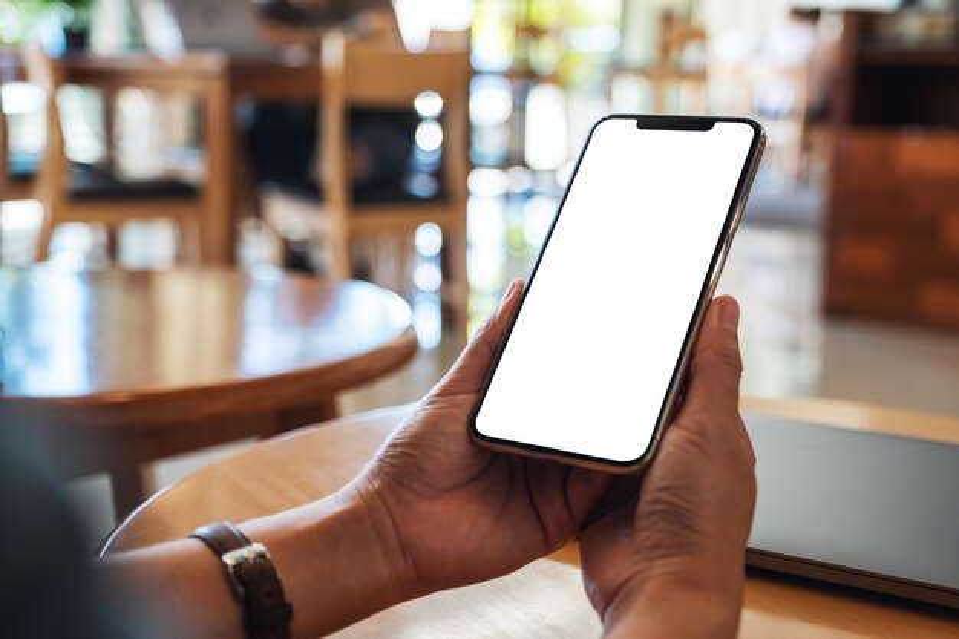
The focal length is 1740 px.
Q1. From the camera's point of view, is the smartphone at (621, 290) more than 100 centimeters away?
A1. nope

Q2. What's the depth of the phone frame at (696, 313) in this frame? Round it.
A2. roughly 69 centimeters

Q3. What is the depth value of the surface at (509, 521)? Round it.
A3. roughly 69 centimeters

Q4. please estimate depth for the surface at (673, 498)
Round it.
A4. roughly 64 centimeters

